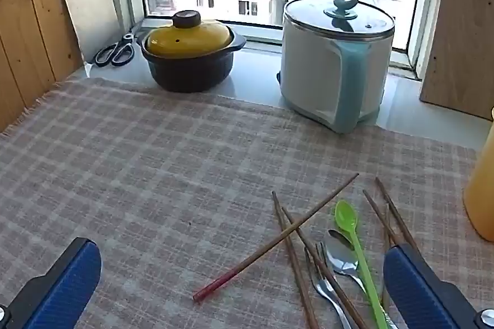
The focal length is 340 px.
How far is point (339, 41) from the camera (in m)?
0.409
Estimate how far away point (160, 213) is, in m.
0.389
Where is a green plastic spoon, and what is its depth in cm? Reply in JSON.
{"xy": [344, 215], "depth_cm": 37.1}
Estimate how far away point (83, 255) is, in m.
0.096
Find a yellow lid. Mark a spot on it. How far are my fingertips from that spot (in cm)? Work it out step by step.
Where the fingertips would meet: pixel (238, 235), depth ≈ 13.1 cm
Yellow lid: pixel (192, 36), depth ≈ 53.9 cm
Forward = object depth - fingertip depth = 53.9 - 13.1 = 40.8 cm
Right of the fingertips ≈ -7.5 cm
Down from the fingertips ≈ -21.3 cm
Straight-line distance = √(forward² + right² + down²) = √(40.8² + (-7.5)² + (-21.3)²) = 46.6 cm
